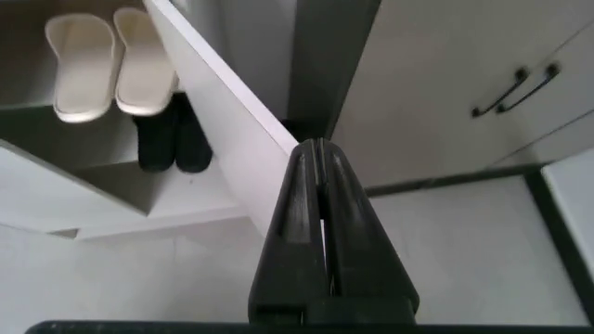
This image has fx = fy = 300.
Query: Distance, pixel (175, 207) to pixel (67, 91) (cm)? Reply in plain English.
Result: The real-world distance between pixel (175, 207) and pixel (67, 91) is approximately 46.0 centimeters.
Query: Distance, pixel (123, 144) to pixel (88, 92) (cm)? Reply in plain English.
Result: The real-world distance between pixel (123, 144) and pixel (88, 92) is approximately 26.9 centimeters.
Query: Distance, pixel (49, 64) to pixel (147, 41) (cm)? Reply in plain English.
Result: The real-world distance between pixel (49, 64) and pixel (147, 41) is approximately 17.5 centimeters.
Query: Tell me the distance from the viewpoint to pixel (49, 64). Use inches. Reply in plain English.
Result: The camera is separated from pixel (49, 64) by 18.9 inches.
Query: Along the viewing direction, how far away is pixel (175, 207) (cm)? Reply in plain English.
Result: Relative to the camera, pixel (175, 207) sits at a depth of 82.4 centimeters.
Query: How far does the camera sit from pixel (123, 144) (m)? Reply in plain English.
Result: In this image, the depth of pixel (123, 144) is roughly 0.666 meters.
